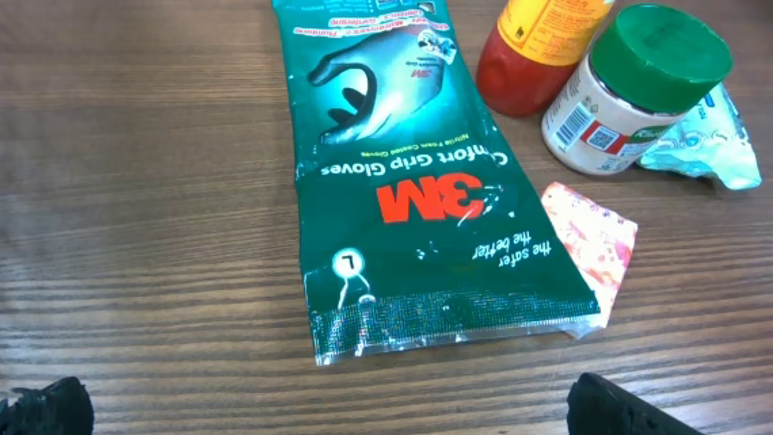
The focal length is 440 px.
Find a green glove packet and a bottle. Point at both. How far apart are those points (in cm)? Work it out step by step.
Green glove packet: pixel (437, 264), depth ≈ 22.0 cm
Bottle: pixel (657, 61), depth ≈ 23.1 cm
Offset across the image ≈ 16.1 cm
Depth offset = 23.1 − 22.0 = 1.1 cm
Straight-line distance = √(offset across the image² + depth offset²) = √(16.1² + 1.1²) = 16.1 cm
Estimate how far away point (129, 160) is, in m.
0.264
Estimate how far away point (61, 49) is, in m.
0.301
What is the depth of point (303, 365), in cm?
21.8
